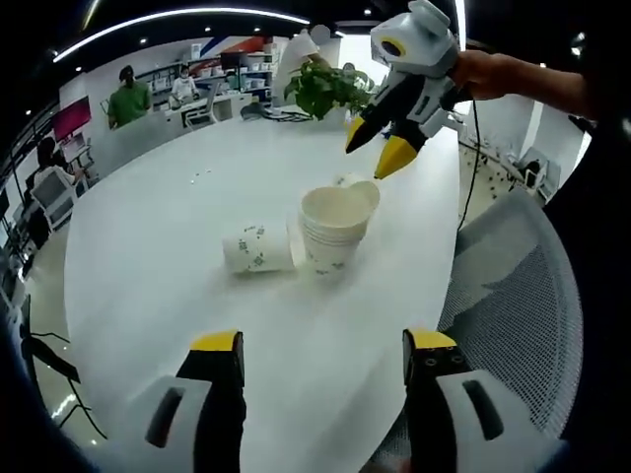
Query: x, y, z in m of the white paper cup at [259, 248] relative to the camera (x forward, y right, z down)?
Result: [0.240, -0.072, 0.014]
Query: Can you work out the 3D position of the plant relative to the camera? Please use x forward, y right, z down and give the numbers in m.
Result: [0.635, 0.007, -0.554]
